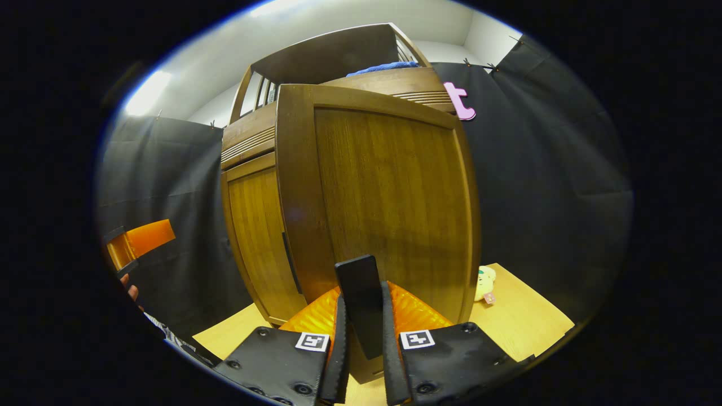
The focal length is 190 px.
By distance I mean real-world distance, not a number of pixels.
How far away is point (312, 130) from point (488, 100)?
109.7 cm

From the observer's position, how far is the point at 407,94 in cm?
27.2

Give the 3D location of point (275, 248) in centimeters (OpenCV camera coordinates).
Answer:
(-19.0, 10.2, 35.6)

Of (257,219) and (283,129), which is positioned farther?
(257,219)

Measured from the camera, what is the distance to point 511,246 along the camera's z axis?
0.699m

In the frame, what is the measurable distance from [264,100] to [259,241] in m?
0.658

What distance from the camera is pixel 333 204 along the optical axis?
15.0cm

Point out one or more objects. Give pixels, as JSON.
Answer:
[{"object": "wood floor", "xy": [524, 316]}]

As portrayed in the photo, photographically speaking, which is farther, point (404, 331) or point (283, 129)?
point (283, 129)

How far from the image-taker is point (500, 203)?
2.330ft

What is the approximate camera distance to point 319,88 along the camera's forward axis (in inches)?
5.52

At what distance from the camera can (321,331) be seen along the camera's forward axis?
0.073 meters

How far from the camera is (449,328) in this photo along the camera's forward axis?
0.203 ft

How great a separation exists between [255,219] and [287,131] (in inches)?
12.25

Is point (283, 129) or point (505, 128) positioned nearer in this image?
point (283, 129)

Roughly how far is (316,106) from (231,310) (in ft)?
4.248

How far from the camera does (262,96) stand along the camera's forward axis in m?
0.557

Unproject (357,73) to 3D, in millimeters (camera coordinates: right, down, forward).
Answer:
(-11, -373, 324)
